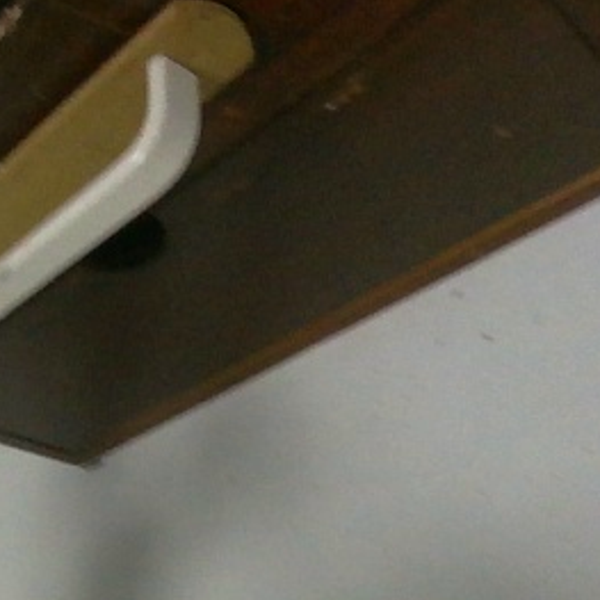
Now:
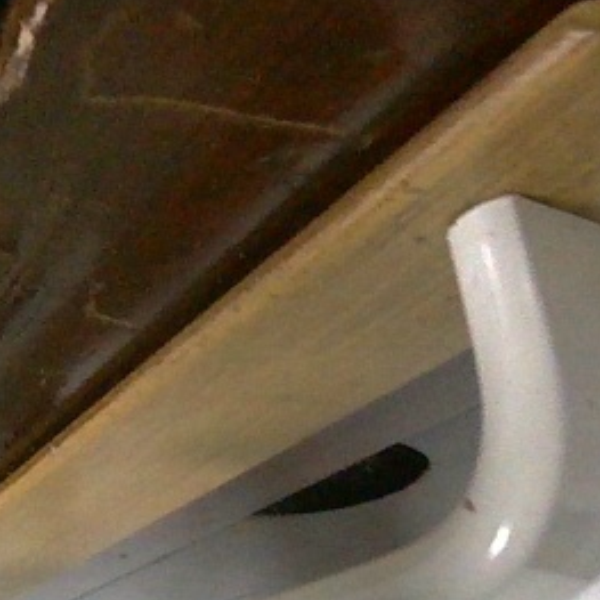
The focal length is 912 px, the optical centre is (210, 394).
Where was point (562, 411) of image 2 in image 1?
[166, 111]
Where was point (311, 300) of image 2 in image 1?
[107, 92]
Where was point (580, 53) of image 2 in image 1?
[175, 16]
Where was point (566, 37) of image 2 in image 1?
[171, 11]
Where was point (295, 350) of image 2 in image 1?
[101, 118]
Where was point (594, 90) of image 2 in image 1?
[180, 27]
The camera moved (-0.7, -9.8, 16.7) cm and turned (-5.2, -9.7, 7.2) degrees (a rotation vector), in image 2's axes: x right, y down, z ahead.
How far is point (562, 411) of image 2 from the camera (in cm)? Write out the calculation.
Match in image 1: (166, 111)
Lens distortion: small
Corrected for the turn = (166, 111) rotated by (5.2, 9.7, -7.2) degrees = (280, 15)
Shift in y = 15 - 411 = -396 px
Pixels from centre = 15 - 394 = -379 px
Depth = (focal length · move down - pixels from centre · move ahead) / shift = (912 · (-9.8) - (-379) · 16.7) / (-396) = (-8937.6 - (-6329.3)) / (-396) = -2608.3 / (-396) = 6.6 cm
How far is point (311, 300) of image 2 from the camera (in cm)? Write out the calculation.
Match in image 1: (107, 92)
Lens distortion: small
Corrected for the turn = (107, 92) rotated by (5.2, 9.7, -7.2) degrees = (217, 6)
Shift in y = 6 - 300 = -294 px
Pixels from centre = 6 - 394 = -388 px
Depth = (focal length · move down - pixels from centre · move ahead) / shift = (912 · (-9.8) - (-388) · 16.7) / (-294) = (-8937.6 - (-6479.6)) / (-294) = -2458 / (-294) = 8.4 cm
